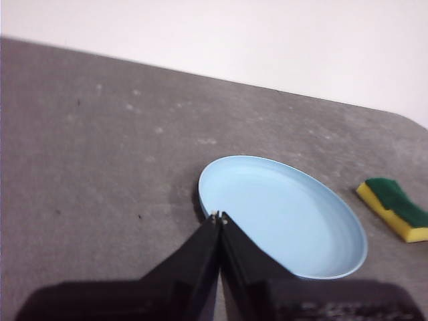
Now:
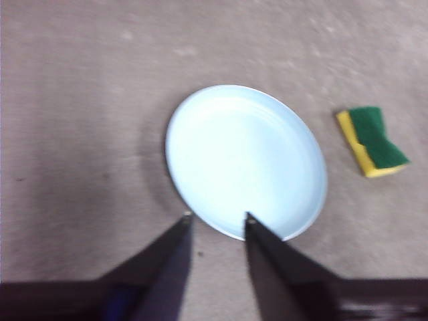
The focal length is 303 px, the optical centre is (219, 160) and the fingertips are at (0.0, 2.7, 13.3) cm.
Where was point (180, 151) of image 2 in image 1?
[210, 201]
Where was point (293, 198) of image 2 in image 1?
[333, 251]
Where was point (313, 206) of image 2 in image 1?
[355, 260]
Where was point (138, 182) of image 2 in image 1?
[170, 224]
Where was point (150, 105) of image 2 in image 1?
[180, 171]
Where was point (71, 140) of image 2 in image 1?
[108, 189]
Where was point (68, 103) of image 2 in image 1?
[108, 164]
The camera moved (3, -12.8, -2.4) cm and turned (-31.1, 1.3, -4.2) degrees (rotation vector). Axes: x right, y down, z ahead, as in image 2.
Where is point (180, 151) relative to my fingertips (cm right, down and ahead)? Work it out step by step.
In image 1: (210, 201)
Lens distortion: small
With the camera's turn undone = (210, 201) rotated by (31.1, -1.3, 4.2) degrees = (205, 28)
Parallax in y = 28 − 151 = -123 px
Pixels from centre = 28 − 160 = -132 px
Depth = (focal length × move down − pixels from centre × move ahead) ÷ parallax = (303 × (-12.8) − (-132) × (-2.4)) ÷ (-123) = (-3878.4 − 316.8) ÷ (-123) = -4195.2 ÷ (-123) = 34.1 cm
Right of the camera = (x − centre x) × depth ÷ focal length = (180 − 219) × 34.1 ÷ 303 = -4.4 cm
Down from the camera = (y − centre y) × depth ÷ focal length = (151 − 160) × 34.1 ÷ 303 = -1.0 cm
Offset = (right, down, depth) − fingertips = (-4.4, -1.0, 34.1) − (0.0, 2.7, 13.3) = (-4.4, -3.7, 20.8) cm
Would closing now pinch that exact spot? no
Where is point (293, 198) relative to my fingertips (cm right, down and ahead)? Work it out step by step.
In image 1: (333, 251)
Lens distortion: small
With the camera's turn undone = (333, 251) rotated by (31.1, -1.3, 4.2) degrees = (322, 90)
Parallax in y = 90 − 198 = -108 px
Pixels from centre = 90 − 160 = -70 px
Depth = (focal length × move down − pixels from centre × move ahead) ÷ parallax = (303 × (-12.8) − (-70) × (-2.4)) ÷ (-108) = (-3878.4 − 168) ÷ (-108) = -4046.4 ÷ (-108) = 37.5 cm
Right of the camera = (x − centre x) × depth ÷ focal length = (293 − 219) × 37.5 ÷ 303 = 9.2 cm
Down from the camera = (y − centre y) × depth ÷ focal length = (198 − 160) × 37.5 ÷ 303 = 4.7 cm
Offset = (right, down, depth) − fingertips = (9.2, 4.7, 37.5) − (0.0, 2.7, 13.3) = (9.2, 2.0, 24.2) cm
Would closing now pinch that exact spot? no
